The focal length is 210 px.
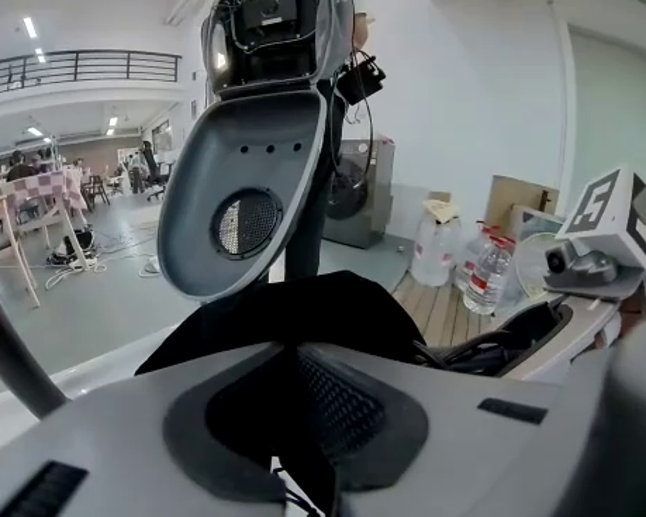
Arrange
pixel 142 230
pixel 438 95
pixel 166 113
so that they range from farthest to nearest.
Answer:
1. pixel 166 113
2. pixel 142 230
3. pixel 438 95

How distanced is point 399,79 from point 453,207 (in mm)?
1479

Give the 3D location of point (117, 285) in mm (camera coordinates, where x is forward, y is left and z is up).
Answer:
(991, 1287, -206)

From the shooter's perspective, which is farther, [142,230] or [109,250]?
[142,230]

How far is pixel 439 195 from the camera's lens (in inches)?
75.06

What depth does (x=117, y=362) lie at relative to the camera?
6.89 inches

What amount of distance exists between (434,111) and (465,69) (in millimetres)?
506

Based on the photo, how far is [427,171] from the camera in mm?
1908

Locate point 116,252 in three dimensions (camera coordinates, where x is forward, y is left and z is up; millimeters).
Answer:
(1337, 1767, 5)

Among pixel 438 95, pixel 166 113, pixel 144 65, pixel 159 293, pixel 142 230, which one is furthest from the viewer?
pixel 166 113

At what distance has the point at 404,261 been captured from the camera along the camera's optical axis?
1.673 m

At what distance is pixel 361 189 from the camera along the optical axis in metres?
1.595

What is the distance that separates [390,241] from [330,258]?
0.730m

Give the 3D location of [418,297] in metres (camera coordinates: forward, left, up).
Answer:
(1.346, -0.620, -0.260)

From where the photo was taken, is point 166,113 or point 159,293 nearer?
point 159,293

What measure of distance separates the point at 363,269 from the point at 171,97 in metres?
6.188

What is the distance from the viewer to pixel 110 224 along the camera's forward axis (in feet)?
6.344

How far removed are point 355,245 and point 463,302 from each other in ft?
3.131

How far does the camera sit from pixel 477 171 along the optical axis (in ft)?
5.440

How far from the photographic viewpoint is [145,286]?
1041 millimetres

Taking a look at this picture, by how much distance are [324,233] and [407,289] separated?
874 mm

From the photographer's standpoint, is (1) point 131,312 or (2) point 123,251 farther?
(2) point 123,251

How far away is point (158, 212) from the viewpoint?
99.63 inches
